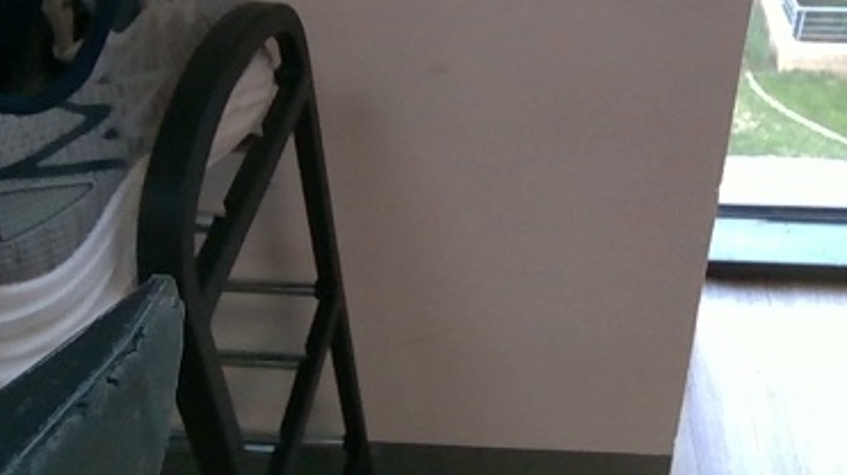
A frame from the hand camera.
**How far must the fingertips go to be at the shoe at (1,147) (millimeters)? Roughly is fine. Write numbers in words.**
Two hundred fifty millimetres.

